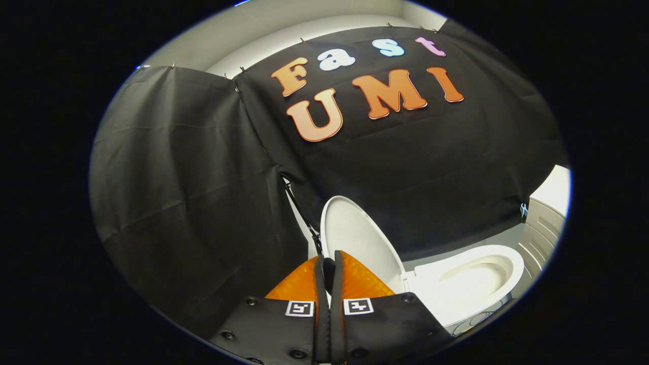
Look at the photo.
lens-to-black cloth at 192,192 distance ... 0.537 metres.
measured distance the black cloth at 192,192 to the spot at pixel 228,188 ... 0.206 metres.
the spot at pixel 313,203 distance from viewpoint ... 1.264 metres.
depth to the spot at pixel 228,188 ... 0.723 metres.
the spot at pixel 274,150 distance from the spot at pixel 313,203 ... 0.534 metres.
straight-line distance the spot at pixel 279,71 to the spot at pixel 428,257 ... 2.081 metres.
